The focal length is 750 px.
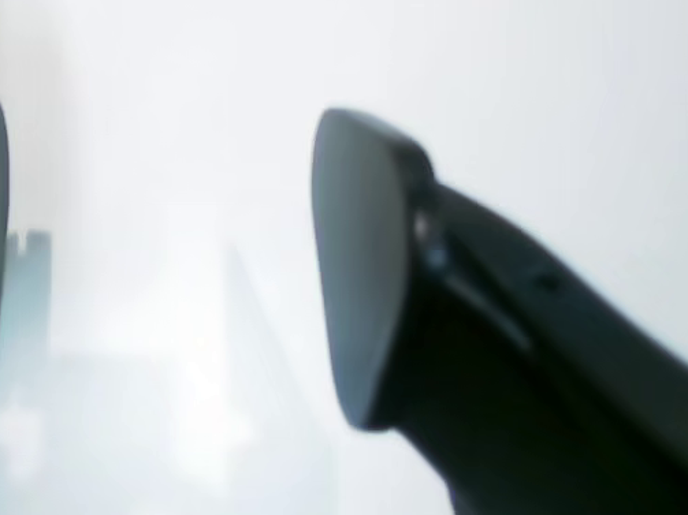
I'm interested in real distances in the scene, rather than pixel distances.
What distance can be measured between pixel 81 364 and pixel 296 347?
0.208ft

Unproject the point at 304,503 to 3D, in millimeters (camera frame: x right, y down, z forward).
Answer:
(-13, 73, 232)

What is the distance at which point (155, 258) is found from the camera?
0.205m

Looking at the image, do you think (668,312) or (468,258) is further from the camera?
(668,312)

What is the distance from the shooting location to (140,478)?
8.24 inches

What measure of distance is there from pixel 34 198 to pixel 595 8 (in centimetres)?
18.5

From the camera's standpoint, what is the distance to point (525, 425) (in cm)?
7.6

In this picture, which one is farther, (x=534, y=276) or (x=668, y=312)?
(x=668, y=312)

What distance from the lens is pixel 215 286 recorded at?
214mm

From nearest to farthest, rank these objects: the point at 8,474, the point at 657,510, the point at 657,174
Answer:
1. the point at 657,510
2. the point at 8,474
3. the point at 657,174

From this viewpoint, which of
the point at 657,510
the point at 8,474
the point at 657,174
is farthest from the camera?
the point at 657,174

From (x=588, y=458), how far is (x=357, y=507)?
18.0 cm

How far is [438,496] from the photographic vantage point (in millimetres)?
251

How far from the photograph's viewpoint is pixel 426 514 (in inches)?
9.83

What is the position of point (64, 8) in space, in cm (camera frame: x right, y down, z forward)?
(-7.4, -6.7, 18.7)

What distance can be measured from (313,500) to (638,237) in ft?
0.444

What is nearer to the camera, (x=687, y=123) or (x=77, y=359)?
(x=77, y=359)

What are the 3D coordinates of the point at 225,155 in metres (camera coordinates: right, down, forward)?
(-0.034, -0.029, 0.211)

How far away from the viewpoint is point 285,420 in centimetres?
22.7

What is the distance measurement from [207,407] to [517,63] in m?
0.142

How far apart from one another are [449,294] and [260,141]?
143 mm

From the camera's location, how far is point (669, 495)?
6.4cm

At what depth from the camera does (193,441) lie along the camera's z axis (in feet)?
0.706
